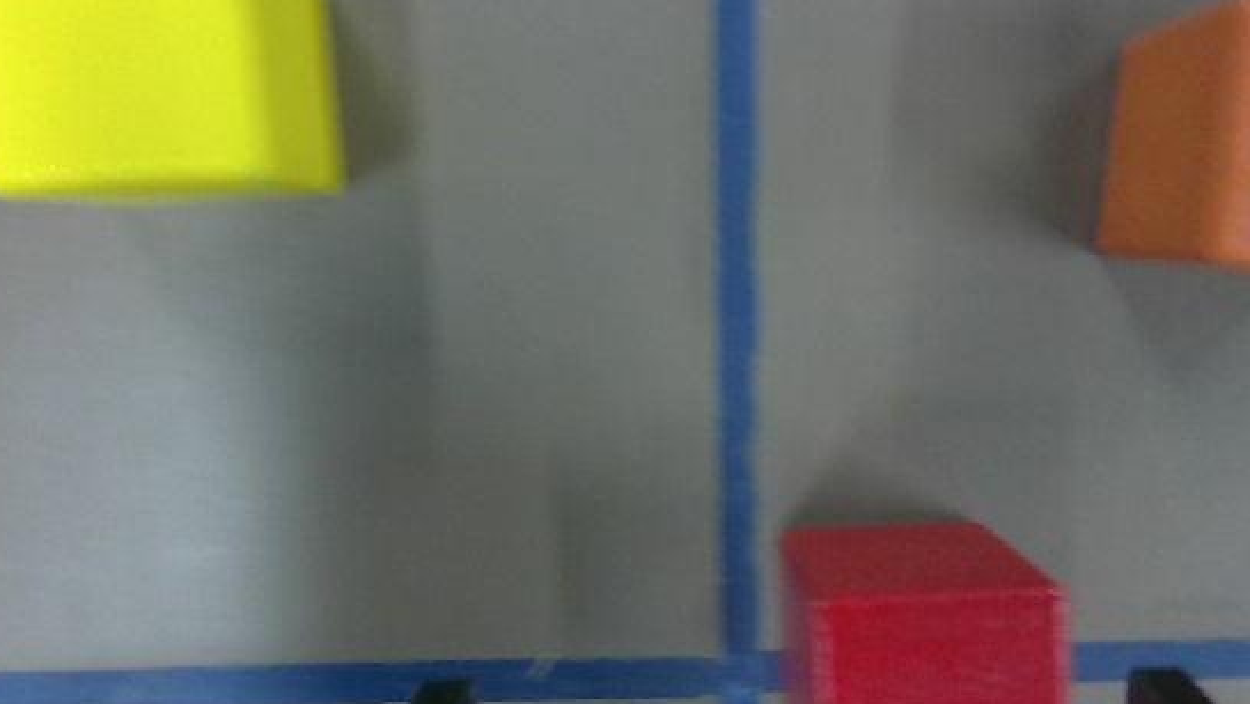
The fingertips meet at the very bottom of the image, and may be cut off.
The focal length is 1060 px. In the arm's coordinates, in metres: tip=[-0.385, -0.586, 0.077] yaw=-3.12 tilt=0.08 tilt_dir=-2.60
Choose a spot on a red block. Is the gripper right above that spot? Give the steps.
Red block: pixel (925, 631)
Going straight down, the gripper lands at: (740, 539)
Gap right in the image ~ 0.031 m
Gap up in the image ~ -0.005 m
Image right, in the arm's axes = (cos(yaw), sin(yaw)) = (cos(-3.12), sin(-3.12)) = (-1.000, -0.022)
Image up, in the arm's axes = (-sin(yaw), cos(yaw)) = (0.022, -1.000)
Move = gap right * image right + gap up * image up = 0.031 * (-1.000, -0.022) + (-0.005) * (0.022, -1.000) = (-0.031, 0.004) m
Goal = tip + move = (-0.385, -0.586) + (-0.031, 0.004) = (-0.416, -0.582) m
Distance to move = sqrt((-0.031)**2 + 0.004**2) = 0.031 m
Lined up (within 0.02 m)? 0.031 >= 0.02, so no
